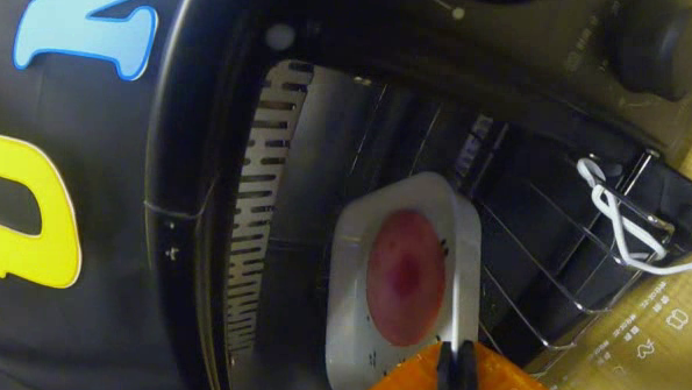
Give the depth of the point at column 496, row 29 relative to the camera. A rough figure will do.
The point at column 496, row 29 sits about 68 millimetres away.
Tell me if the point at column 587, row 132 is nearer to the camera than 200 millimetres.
Yes
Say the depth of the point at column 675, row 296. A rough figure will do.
Around 108 millimetres.
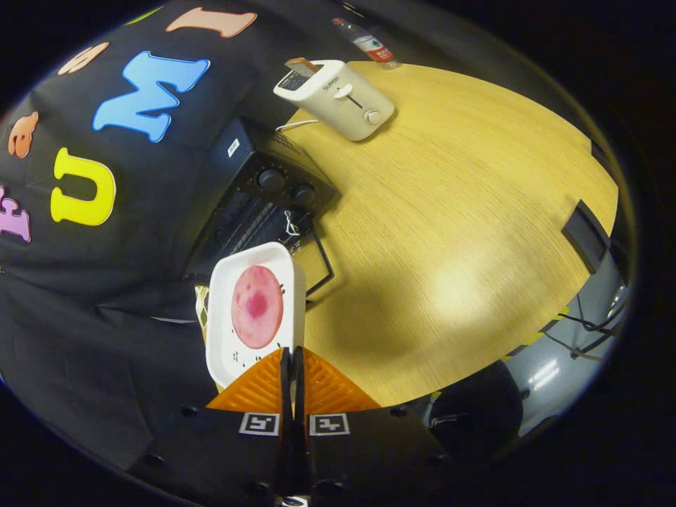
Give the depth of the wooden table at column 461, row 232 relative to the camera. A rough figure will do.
The wooden table at column 461, row 232 sits about 246 millimetres away.
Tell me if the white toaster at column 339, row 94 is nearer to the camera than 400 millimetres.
Yes
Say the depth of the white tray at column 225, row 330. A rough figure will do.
Around 197 millimetres.
